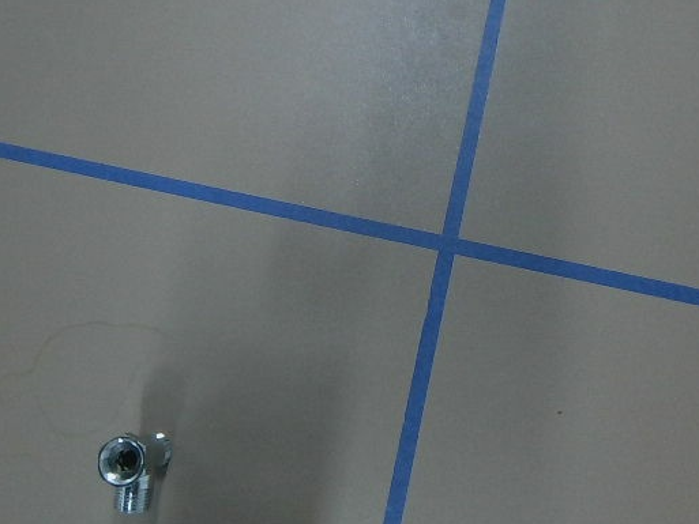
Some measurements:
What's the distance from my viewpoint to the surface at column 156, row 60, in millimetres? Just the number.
412

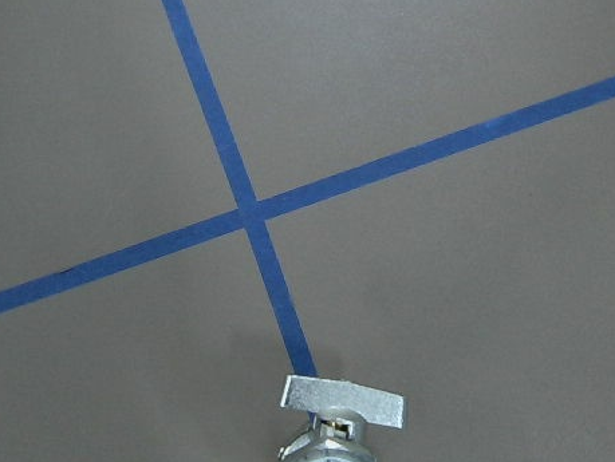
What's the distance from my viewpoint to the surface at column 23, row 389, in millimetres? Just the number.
288

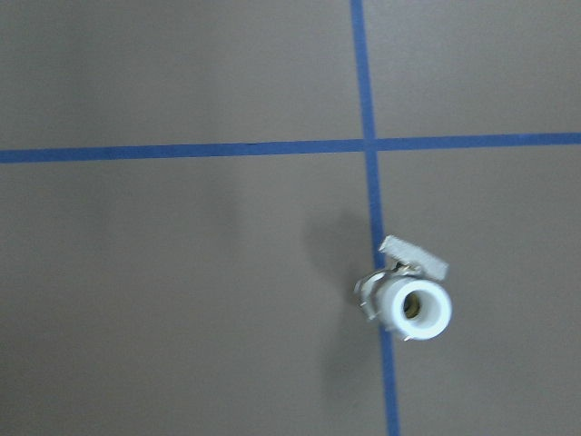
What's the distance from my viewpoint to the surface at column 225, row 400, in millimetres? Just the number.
320

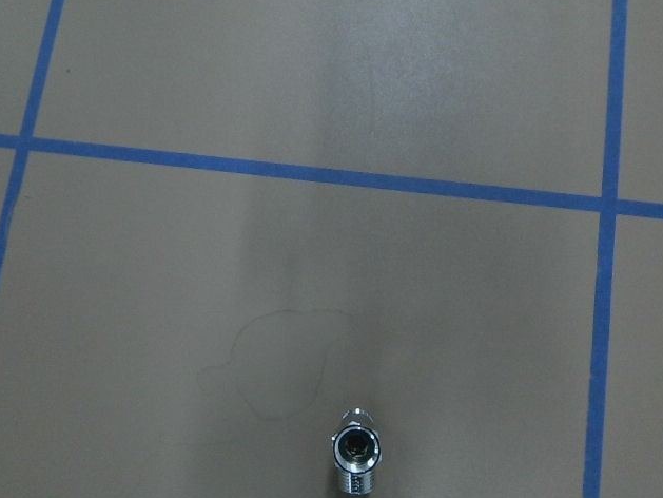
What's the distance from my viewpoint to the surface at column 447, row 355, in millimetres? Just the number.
308

